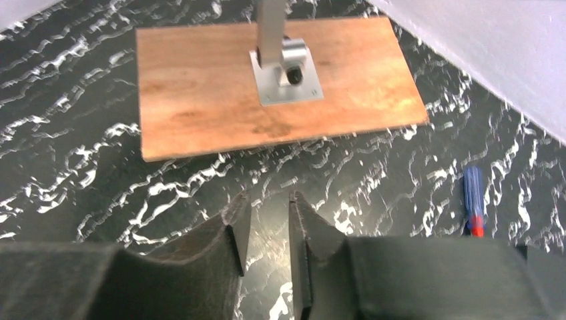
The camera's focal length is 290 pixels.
**Question:** Can you tell how far pixel x=413, y=85 is from the camera?
**Answer:** In camera coordinates, pixel x=413, y=85 has a depth of 48.5 centimeters.

**Question:** Taking pixel x=273, y=305 as the reference, how far behind it is pixel x=543, y=152 in depth?
**Answer:** From the camera, pixel x=543, y=152 is more distant than pixel x=273, y=305 by 13.6 centimeters.

**Question:** What's the camera depth reading for pixel x=497, y=111?
**Answer:** From the lens, pixel x=497, y=111 is about 50.8 centimeters away.

**Question:** depth from camera for pixel x=366, y=224
**Answer:** Relative to the camera, pixel x=366, y=224 sits at a depth of 40.5 centimeters.

**Question:** Pixel x=225, y=55 is how far from the camera?
**Answer:** Judging by eye, pixel x=225, y=55 is 45.6 centimeters from the camera.

**Question:** How far back from the lens is pixel x=531, y=186?
**Answer:** The depth at pixel x=531, y=186 is 46.3 centimeters.

**Question:** Pixel x=531, y=186 to pixel x=413, y=85, how far?
**Answer:** The actual distance between pixel x=531, y=186 and pixel x=413, y=85 is close to 24.9 centimeters.

